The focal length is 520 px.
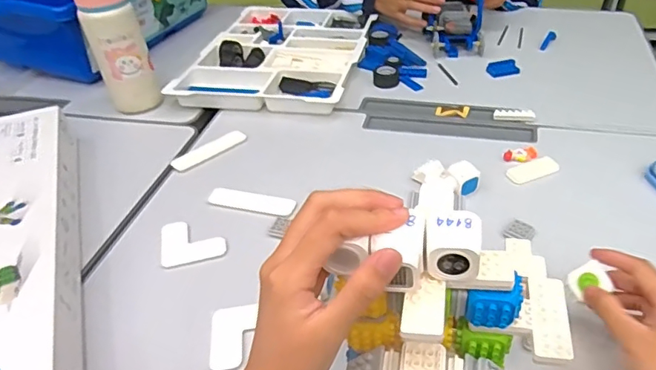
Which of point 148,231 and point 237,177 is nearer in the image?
point 148,231

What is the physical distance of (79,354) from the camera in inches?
18.27

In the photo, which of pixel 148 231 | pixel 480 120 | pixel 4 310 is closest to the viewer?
pixel 4 310

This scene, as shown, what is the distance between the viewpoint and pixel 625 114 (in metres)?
0.730

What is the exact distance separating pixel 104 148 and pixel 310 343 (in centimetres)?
57.4

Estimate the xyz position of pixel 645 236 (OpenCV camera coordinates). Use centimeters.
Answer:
(35.0, 5.6, 53.3)

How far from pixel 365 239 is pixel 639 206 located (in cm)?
43.5

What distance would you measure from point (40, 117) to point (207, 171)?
0.744 feet

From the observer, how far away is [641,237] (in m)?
0.534

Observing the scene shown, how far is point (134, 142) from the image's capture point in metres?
0.752

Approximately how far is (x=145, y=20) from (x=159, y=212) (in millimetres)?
477

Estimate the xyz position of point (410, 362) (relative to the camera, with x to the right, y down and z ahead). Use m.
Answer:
(0.052, 0.110, 0.308)

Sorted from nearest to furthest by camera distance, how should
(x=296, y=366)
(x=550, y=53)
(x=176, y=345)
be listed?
(x=296, y=366), (x=176, y=345), (x=550, y=53)

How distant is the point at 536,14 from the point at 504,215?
0.650 metres

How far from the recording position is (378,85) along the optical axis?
0.850 m

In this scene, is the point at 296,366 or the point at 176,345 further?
the point at 176,345

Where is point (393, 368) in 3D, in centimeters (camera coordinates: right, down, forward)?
(4.2, 11.7, 31.7)

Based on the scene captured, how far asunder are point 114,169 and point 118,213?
0.094 meters

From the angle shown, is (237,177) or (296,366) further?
(237,177)

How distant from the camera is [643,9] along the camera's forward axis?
7.259 feet

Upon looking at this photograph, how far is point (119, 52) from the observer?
30.37 inches

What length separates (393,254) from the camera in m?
0.270

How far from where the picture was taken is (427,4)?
0.919m
